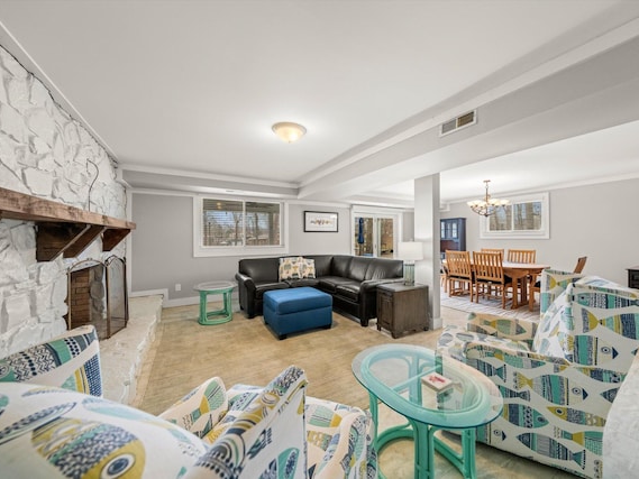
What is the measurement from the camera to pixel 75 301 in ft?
7.55

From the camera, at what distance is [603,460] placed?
1.41 metres

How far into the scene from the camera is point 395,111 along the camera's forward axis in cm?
227

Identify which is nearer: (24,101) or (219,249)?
(24,101)

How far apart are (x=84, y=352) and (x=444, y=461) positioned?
5.89 feet

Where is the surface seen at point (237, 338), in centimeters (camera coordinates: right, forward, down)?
(-98, 332, 121)

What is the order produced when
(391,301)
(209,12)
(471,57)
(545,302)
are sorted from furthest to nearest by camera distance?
(391,301) > (545,302) > (471,57) > (209,12)

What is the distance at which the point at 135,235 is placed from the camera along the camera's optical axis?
4621 mm

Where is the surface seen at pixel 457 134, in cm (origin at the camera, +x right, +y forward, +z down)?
(115, 214, -87)

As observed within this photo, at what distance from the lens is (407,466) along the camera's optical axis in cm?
145

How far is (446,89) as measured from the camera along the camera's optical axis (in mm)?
1917

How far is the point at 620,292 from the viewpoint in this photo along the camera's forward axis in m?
1.27

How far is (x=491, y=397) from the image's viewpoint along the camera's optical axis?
1242 mm

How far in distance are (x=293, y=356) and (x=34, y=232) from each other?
87.4 inches

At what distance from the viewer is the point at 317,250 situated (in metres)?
6.28

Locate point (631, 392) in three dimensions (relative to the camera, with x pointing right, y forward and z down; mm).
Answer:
(2489, 1977, 1213)

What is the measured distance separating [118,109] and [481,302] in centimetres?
575

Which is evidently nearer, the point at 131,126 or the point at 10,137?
the point at 10,137

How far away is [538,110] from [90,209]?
3.83 meters

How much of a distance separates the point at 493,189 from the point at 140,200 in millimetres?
6960

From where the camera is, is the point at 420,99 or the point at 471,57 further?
the point at 420,99

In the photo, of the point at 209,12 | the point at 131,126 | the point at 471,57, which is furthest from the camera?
the point at 131,126

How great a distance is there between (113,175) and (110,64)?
7.66 ft
